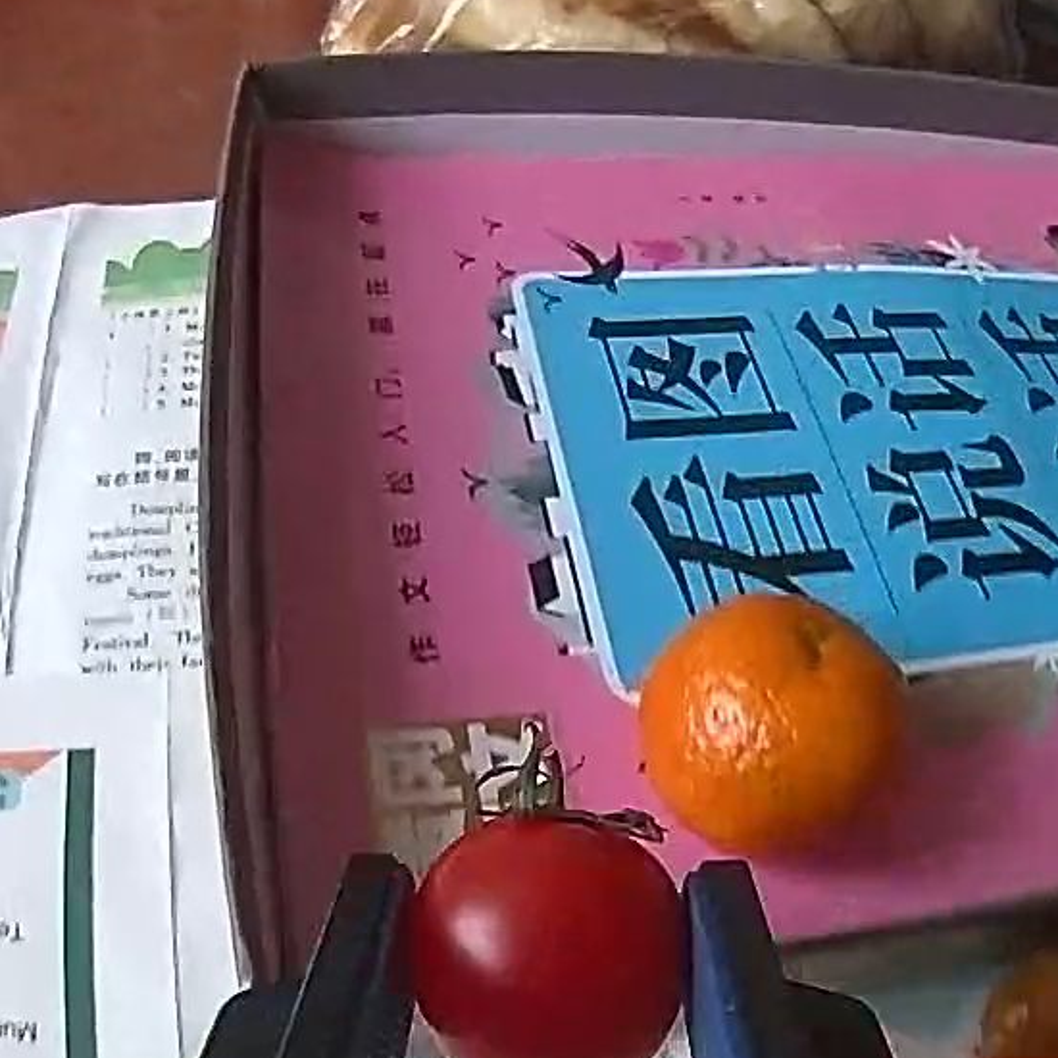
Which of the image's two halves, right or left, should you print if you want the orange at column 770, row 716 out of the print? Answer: Left
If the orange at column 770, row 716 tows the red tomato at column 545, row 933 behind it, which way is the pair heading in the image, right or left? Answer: Right
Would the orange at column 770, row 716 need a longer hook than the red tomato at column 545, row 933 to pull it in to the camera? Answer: Yes
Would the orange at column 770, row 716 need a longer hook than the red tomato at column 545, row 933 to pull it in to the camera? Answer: Yes
